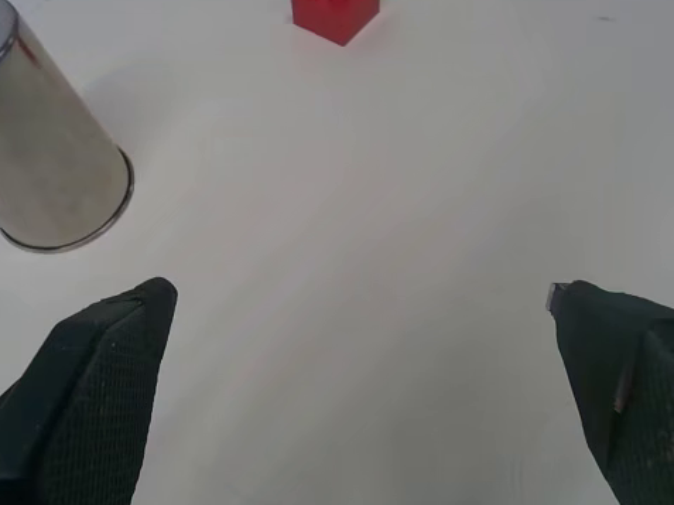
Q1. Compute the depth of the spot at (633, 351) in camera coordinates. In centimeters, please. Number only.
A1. 7.5

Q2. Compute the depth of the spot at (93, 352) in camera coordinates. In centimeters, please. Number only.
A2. 6.7

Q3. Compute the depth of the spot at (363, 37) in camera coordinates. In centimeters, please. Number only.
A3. 29.8

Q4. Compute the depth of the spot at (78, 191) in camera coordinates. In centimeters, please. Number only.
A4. 22.9

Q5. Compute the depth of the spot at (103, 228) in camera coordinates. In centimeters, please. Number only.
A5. 24.9

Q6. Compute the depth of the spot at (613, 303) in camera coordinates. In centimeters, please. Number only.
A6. 8.4

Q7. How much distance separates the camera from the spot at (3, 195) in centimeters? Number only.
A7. 21.3

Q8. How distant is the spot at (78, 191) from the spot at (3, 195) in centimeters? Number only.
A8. 2.8

